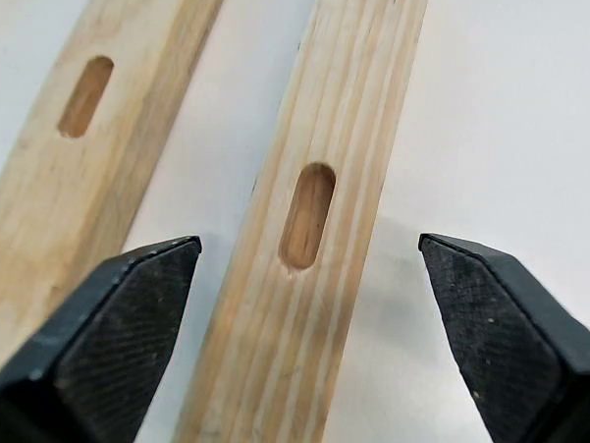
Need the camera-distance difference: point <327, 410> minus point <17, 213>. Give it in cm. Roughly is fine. -2 cm.
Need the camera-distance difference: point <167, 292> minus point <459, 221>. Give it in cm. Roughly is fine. -3 cm.
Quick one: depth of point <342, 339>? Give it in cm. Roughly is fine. 9 cm.
